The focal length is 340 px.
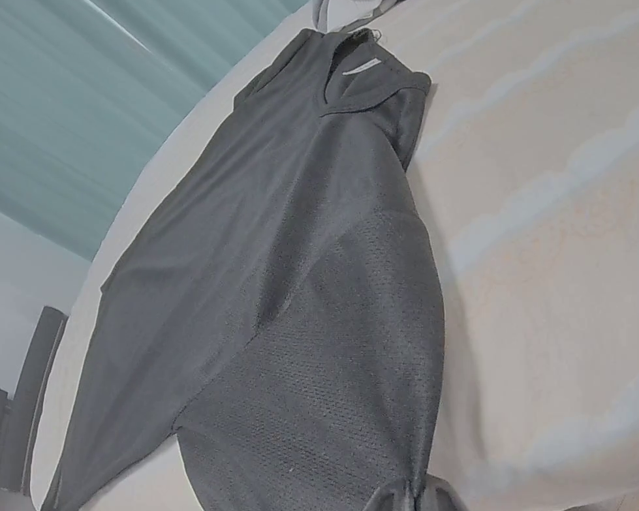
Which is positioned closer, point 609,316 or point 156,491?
point 609,316

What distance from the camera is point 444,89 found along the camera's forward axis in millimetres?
185

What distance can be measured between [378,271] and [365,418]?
5.2 centimetres

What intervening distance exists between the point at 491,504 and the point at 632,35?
0.727 feet

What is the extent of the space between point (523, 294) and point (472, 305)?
18 mm

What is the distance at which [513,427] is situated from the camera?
0.079 metres

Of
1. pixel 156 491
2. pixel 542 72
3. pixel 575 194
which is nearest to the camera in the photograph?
pixel 575 194

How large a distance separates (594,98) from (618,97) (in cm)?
1.0

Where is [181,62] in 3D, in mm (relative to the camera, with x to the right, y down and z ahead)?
(-697, -928, 1551)

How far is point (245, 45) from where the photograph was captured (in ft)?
4.927

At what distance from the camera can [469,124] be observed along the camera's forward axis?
15.1cm

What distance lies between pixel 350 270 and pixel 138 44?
191.3 centimetres

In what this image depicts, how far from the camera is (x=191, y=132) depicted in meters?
0.933

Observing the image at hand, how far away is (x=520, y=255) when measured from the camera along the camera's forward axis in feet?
0.323

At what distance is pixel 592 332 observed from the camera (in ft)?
0.236

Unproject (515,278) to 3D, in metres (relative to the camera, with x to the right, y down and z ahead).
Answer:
(0.062, 0.006, 0.096)

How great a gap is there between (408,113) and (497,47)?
74mm

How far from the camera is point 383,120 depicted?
19.8cm

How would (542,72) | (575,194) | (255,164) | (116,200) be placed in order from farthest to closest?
(116,200) → (255,164) → (542,72) → (575,194)

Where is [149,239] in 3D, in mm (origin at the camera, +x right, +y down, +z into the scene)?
(-252, -28, 495)

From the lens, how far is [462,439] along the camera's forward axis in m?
0.088

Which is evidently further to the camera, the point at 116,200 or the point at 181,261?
the point at 116,200

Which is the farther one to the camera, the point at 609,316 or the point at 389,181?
the point at 389,181
